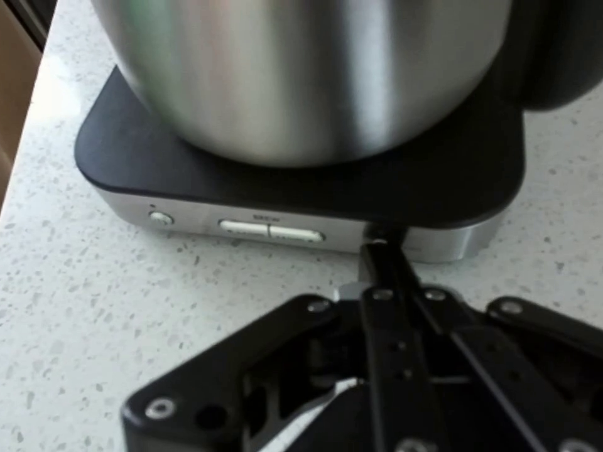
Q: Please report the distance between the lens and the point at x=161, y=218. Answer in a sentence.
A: Seen from the camera, the point at x=161, y=218 lies at a depth of 18 cm.
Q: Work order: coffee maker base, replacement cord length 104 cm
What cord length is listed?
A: 104 cm
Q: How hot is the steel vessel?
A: Can't tell from the photo.
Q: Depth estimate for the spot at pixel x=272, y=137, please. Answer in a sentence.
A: The range from the camera to the spot at pixel x=272, y=137 is 15 cm.
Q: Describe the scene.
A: A shiny steel vessel with a black handle stands on a flat, black-topped appliance base with buttons along its silver front edge. The base rests on a pale speckled counter. A black gripper reaches in from the bottom, with its tip at the front of the base.
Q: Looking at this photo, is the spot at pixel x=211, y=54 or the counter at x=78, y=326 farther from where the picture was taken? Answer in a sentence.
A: From the camera's viewpoint, the farther of the spot at pixel x=211, y=54 and the counter at x=78, y=326 is the counter at x=78, y=326.
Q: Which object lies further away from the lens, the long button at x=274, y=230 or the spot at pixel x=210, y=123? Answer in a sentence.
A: Of the long button at x=274, y=230 and the spot at pixel x=210, y=123, the more remote from the camera is the long button at x=274, y=230.
